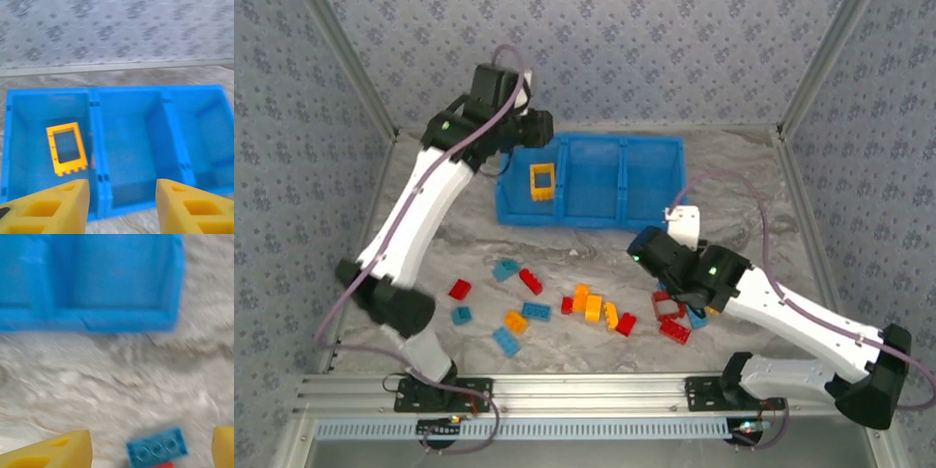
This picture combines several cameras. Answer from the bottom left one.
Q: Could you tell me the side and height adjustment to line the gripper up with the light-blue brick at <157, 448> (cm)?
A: right by 1 / down by 14
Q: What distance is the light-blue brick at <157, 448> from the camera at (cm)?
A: 27
